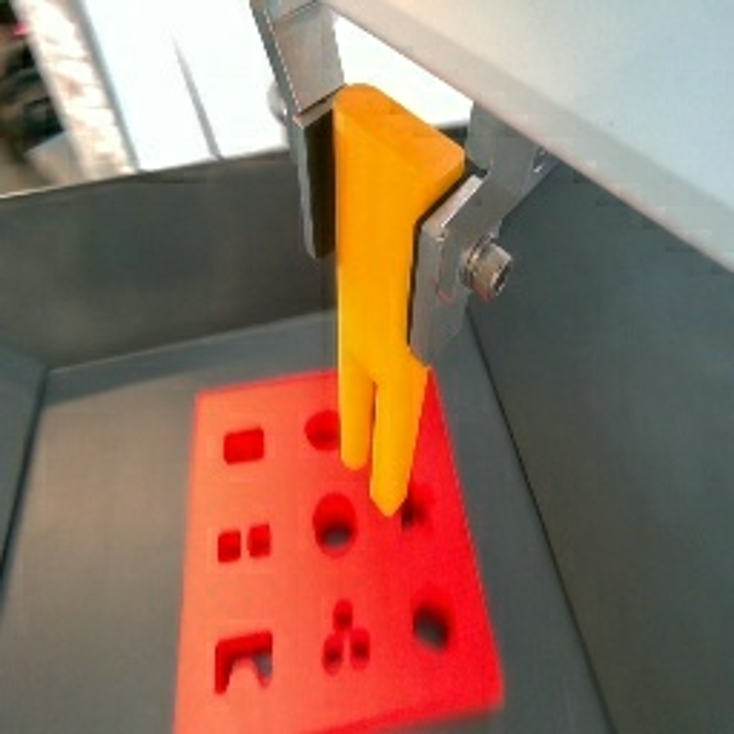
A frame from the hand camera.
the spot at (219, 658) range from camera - 33 cm.
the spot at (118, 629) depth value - 38 cm.
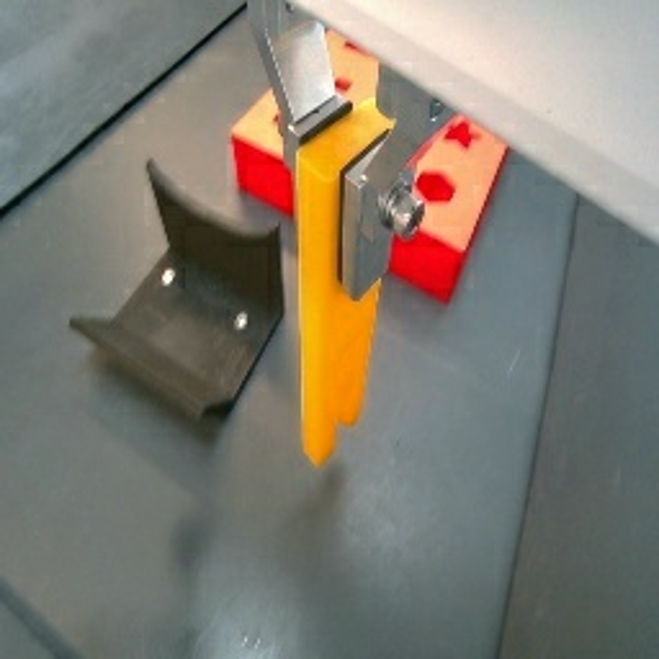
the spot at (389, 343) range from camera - 33 cm.
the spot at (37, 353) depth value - 32 cm.
